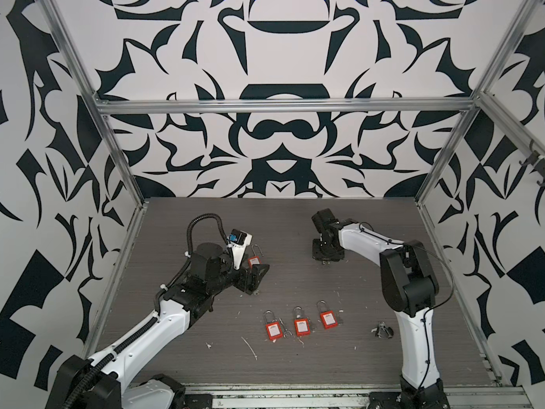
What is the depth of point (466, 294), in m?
1.019
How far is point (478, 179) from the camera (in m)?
0.967
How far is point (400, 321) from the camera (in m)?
0.634
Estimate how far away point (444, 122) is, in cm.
102.0
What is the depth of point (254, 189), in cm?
125.8
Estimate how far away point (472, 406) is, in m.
0.770
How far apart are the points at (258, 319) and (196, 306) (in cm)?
35.6
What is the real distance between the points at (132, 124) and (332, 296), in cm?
90.4
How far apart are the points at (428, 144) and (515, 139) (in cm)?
33.4
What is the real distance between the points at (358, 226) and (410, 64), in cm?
53.3
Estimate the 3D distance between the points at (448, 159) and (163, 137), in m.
1.058
